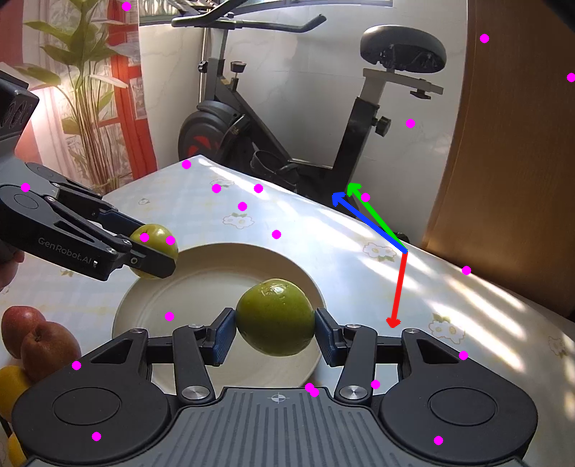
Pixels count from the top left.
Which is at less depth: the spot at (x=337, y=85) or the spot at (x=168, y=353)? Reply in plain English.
Should be the spot at (x=168, y=353).
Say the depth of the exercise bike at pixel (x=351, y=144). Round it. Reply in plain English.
68 centimetres.
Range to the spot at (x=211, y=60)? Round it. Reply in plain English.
78 centimetres, roughly.
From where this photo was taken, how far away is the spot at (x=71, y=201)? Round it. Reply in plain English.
The camera is 17 centimetres from the spot at (x=71, y=201).
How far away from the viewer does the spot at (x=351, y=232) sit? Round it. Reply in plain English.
It's about 37 centimetres away.
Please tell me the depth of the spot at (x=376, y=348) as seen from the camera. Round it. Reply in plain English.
I'd estimate 8 centimetres.
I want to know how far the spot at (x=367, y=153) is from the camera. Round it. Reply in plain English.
95 centimetres, roughly.
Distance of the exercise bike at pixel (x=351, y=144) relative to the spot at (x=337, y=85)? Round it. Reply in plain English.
Close to 38 centimetres.
